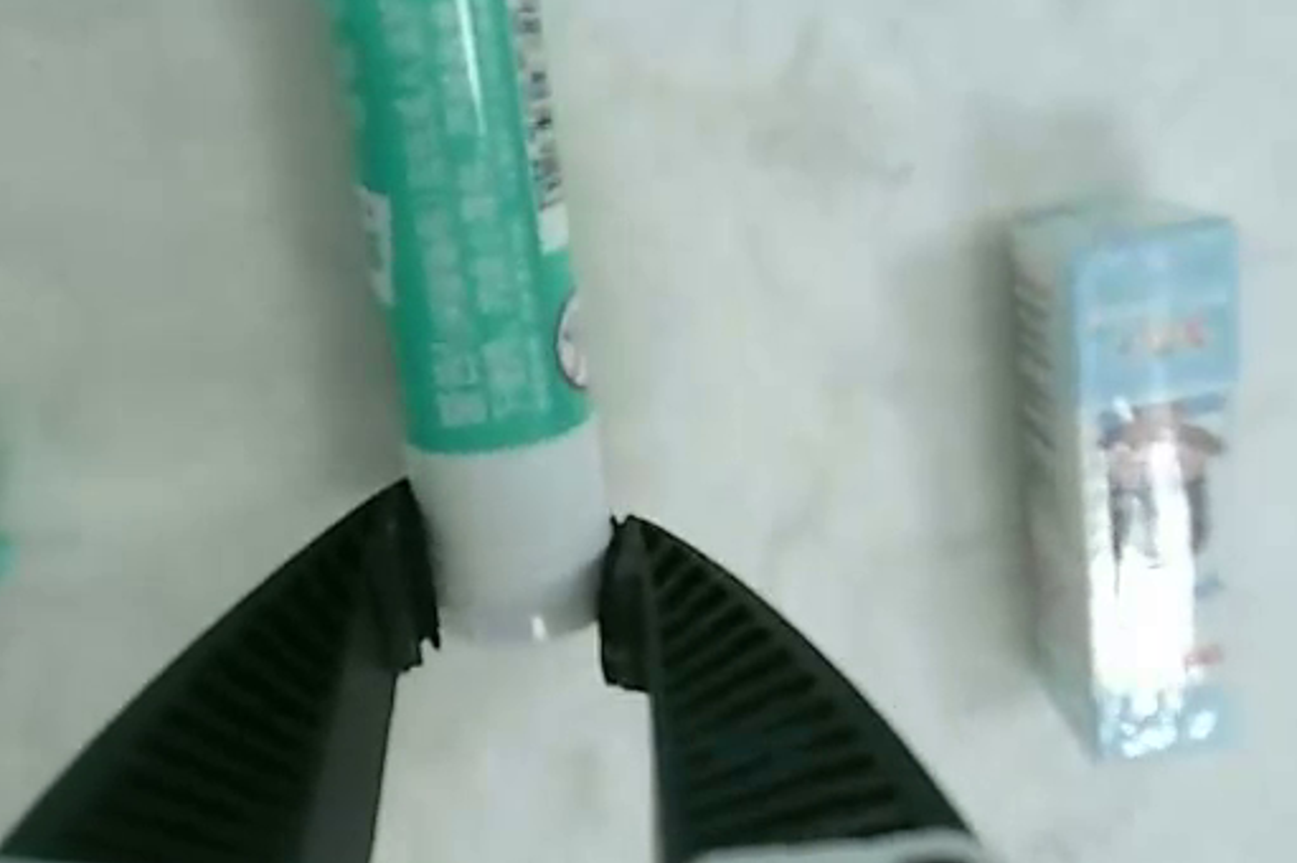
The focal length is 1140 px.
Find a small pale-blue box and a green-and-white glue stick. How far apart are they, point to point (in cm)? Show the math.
Small pale-blue box: at (1118, 473), depth ≈ 11.6 cm
Green-and-white glue stick: at (465, 206), depth ≈ 11.1 cm
Offset in the image plane ≈ 7.1 cm
Depth offset = 11.6 - 11.1 = 0.5 cm
Distance = √(offset in the image plane² + depth offset²) = √(7.1² + 0.5²) = 7.1 cm
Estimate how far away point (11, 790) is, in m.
0.139
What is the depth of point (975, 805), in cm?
14.2
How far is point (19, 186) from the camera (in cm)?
11.6
